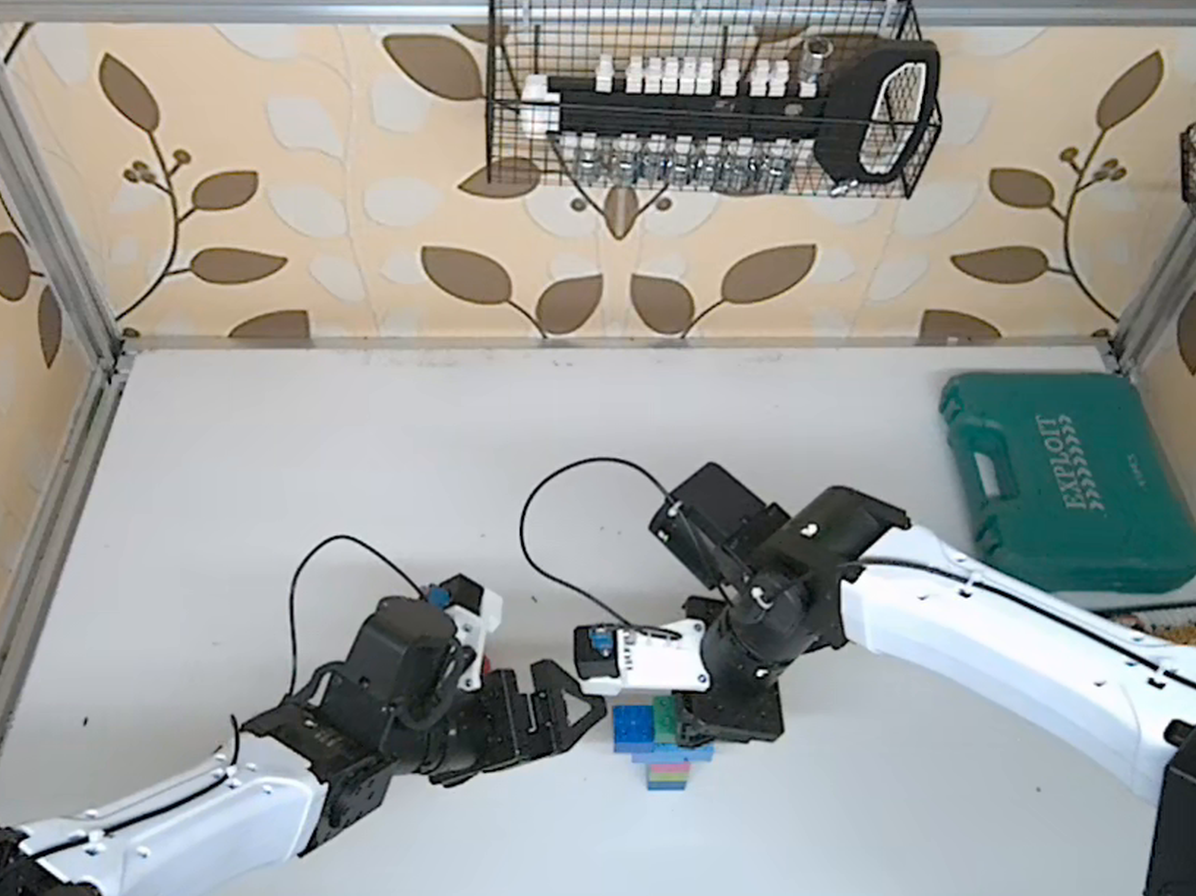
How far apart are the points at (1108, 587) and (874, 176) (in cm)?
45.0
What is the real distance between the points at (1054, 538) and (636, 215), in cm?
51.9
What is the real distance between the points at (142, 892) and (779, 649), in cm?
39.1
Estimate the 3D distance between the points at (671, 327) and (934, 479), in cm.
33.7
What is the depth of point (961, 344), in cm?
124.9
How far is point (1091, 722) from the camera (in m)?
0.497
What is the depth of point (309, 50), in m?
0.992
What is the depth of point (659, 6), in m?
0.926
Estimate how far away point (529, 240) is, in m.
1.148
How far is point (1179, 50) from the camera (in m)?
0.989
